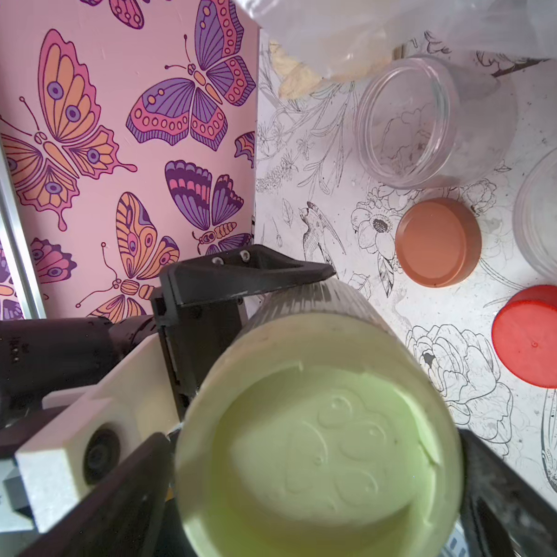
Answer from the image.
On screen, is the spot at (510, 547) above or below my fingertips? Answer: below
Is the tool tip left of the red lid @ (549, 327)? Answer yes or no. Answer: yes
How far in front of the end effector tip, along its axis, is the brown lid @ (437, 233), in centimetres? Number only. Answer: 22.3
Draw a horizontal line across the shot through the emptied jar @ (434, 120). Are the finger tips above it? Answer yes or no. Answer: no
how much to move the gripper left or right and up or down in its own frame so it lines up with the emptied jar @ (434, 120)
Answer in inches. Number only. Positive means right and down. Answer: 3.1, -3.1
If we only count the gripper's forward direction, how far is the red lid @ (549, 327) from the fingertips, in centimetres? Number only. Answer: 12.6
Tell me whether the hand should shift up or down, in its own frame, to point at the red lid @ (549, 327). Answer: down
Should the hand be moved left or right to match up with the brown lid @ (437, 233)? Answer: right
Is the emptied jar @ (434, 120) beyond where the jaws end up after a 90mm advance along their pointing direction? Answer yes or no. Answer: yes
